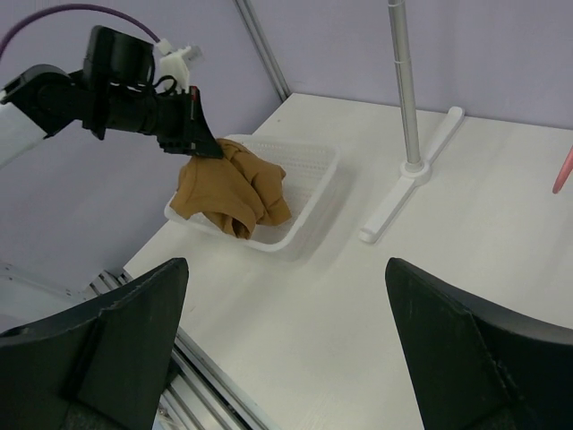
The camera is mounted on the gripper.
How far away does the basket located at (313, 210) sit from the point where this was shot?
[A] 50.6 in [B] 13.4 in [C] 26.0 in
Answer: [C] 26.0 in
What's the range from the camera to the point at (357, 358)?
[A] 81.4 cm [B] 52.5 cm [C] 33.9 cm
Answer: [B] 52.5 cm
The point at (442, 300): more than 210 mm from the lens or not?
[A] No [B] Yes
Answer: [A] No
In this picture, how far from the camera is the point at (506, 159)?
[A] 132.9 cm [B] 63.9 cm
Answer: [B] 63.9 cm
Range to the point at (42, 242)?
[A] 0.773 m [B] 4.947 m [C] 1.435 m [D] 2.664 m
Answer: [A] 0.773 m
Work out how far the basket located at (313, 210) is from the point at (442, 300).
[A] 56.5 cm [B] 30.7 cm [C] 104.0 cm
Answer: [A] 56.5 cm
